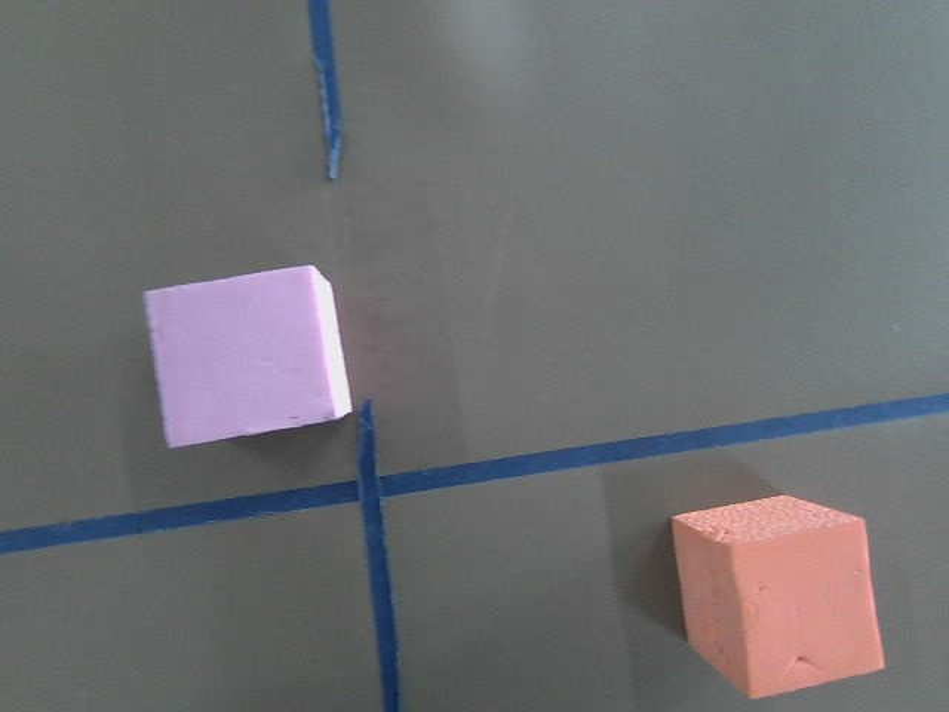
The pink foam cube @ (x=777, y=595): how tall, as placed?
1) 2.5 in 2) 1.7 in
1)
